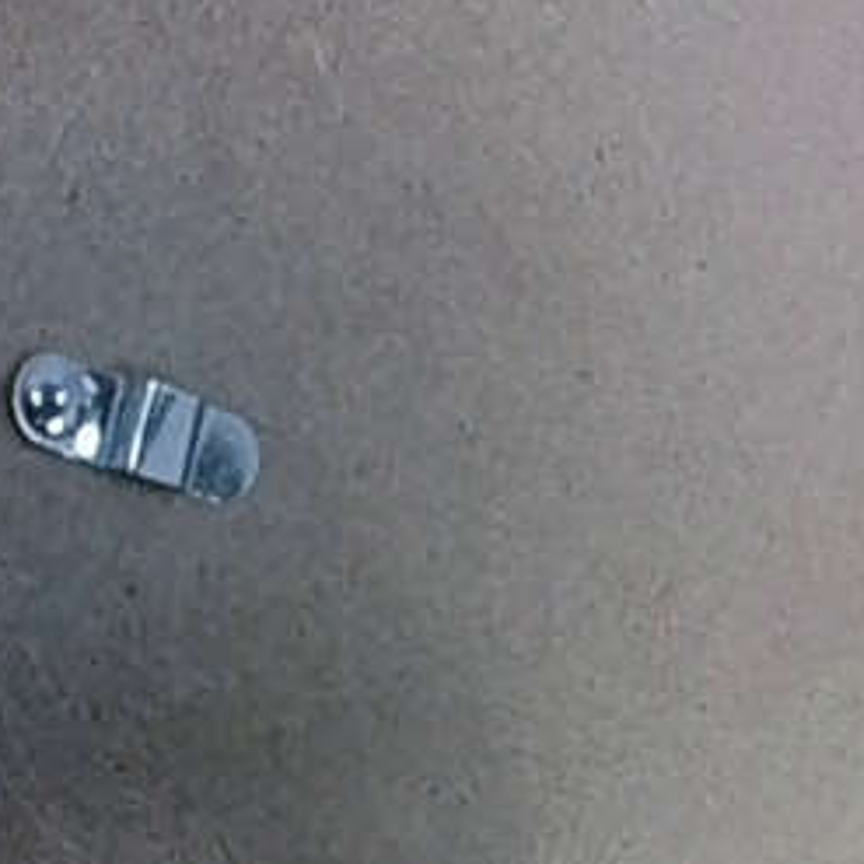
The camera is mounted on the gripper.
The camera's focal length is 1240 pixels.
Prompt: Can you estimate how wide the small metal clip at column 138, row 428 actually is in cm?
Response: 1.1 centimeters.

